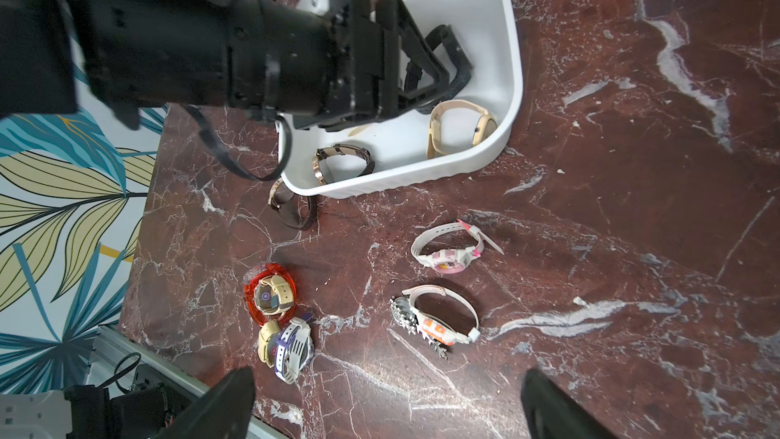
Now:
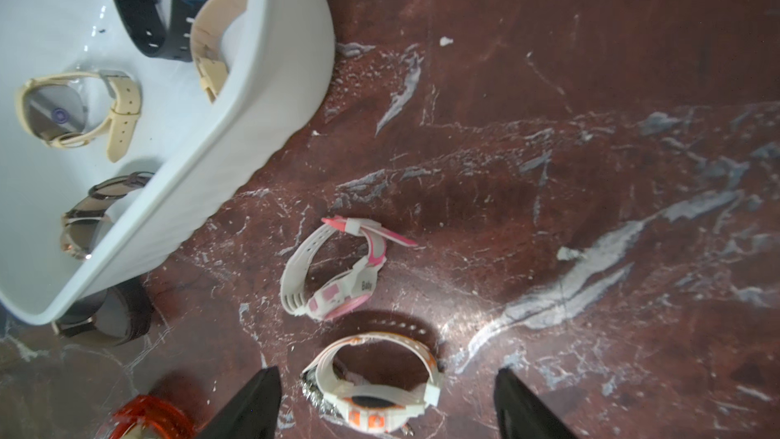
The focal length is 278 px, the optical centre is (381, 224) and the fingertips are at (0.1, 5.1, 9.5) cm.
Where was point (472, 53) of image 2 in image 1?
[571, 183]
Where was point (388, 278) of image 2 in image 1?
[472, 268]
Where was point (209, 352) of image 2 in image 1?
[336, 260]
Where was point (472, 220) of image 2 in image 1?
[535, 260]
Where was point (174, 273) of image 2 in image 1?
[341, 207]
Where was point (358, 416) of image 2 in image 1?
[430, 322]
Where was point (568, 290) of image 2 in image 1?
[572, 321]
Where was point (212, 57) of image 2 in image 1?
[437, 120]
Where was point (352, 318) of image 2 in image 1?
[439, 281]
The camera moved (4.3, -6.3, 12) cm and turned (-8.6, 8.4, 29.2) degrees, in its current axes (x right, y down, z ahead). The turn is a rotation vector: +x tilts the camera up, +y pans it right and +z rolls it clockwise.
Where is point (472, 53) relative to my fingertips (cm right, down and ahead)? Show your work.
Same point in image 1: (571, 183)
Lens distortion: small, but non-square pixels can throw off triangulation
Depth by eye: about 11.9 cm
Right of the camera: about 3.9 cm
Down from the camera: about -6.8 cm
From the fingertips = (right, down, depth) - fingertips = (3.9, -6.8, 11.9) - (0.1, 5.1, 9.5) = (3.8, -11.9, 2.4) cm
If I closed now, would that point be between the fingertips? no
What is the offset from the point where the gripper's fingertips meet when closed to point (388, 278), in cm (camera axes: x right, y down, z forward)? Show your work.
Same point in image 1: (472, 268)
Lens distortion: small
Without the rotation = (472, 268) rotated by (8.6, -8.4, -29.2) degrees = (429, 189)
Parallax in y = 189 - 278 = -89 px
Pixels from centre = 189 - 224 = -35 px
Depth = (focal length * move down - pixels from centre * move ahead) / parallax = (278 * (-6.3) - (-35) * 12) / (-89) = (-1751.4 - (-420)) / (-89) = -1331.4 / (-89) = 15.0 cm
Right of the camera: about 0.4 cm
Down from the camera: about 2.7 cm
From the fingertips = (right, down, depth) - fingertips = (0.4, 2.7, 15.0) - (0.1, 5.1, 9.5) = (0.3, -2.4, 5.5) cm
If I closed now, would that point be between the fingertips? no
